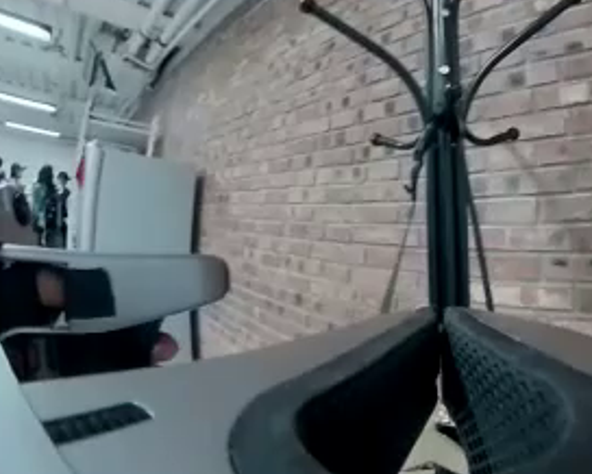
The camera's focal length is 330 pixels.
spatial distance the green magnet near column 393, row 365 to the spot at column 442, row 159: not in the image
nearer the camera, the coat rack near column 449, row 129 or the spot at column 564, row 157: the coat rack near column 449, row 129
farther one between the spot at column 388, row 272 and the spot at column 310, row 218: the spot at column 310, row 218
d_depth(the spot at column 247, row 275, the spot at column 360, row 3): 54.8 centimeters
